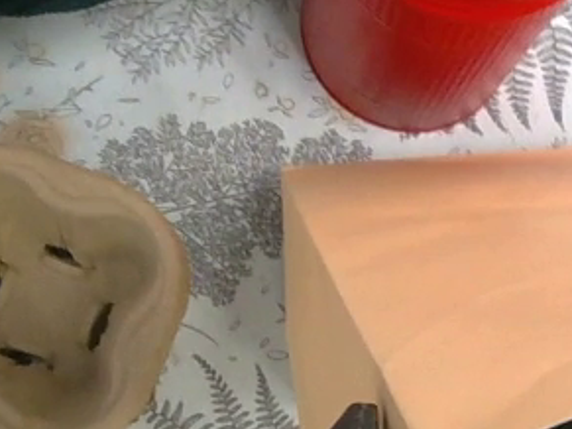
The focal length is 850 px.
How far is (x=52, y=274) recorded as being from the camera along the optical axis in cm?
36.6

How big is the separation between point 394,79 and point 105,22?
0.482 ft

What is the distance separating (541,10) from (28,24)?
24.1 centimetres

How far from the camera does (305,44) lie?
413 millimetres

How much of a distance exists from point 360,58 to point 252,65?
8.4 cm

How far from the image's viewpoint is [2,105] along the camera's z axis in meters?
0.410

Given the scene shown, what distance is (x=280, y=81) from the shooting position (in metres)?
0.417

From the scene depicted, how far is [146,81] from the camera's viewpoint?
1.359ft

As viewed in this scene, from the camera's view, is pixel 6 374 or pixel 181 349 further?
pixel 181 349

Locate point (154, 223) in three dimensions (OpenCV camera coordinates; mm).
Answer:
(-47, 4, 329)

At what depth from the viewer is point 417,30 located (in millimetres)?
302

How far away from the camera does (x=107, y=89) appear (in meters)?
0.413

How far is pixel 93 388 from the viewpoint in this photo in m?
0.339

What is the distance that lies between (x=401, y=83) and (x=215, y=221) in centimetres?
10.9

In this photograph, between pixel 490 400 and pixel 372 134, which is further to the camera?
pixel 372 134

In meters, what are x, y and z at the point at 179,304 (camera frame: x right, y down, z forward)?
(-0.039, 0.035, 0.331)

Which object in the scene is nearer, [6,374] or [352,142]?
[6,374]

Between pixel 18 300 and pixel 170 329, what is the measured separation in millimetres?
72

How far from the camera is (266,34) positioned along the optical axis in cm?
42.1

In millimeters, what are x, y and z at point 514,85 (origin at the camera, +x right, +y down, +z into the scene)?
(115, -65, 421)

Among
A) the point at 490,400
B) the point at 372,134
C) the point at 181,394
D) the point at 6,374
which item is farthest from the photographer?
the point at 372,134

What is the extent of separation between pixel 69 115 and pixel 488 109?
0.646 feet

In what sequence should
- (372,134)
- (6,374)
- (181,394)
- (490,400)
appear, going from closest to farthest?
(490,400), (6,374), (181,394), (372,134)
